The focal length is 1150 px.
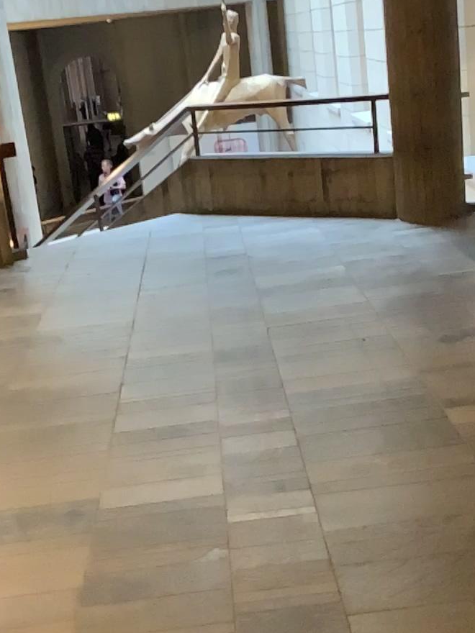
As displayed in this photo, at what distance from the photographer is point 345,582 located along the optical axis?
327 centimetres

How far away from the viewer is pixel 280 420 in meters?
4.69

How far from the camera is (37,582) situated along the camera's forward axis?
11.5ft

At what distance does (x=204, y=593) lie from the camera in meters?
3.31
